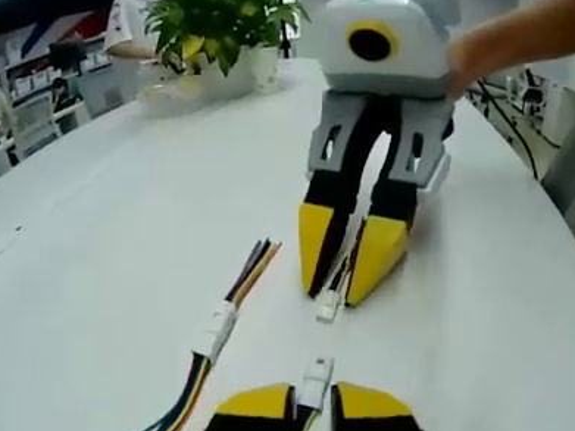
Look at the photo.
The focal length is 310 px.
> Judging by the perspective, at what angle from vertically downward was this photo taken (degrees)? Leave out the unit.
57
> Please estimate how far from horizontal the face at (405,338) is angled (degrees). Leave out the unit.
0
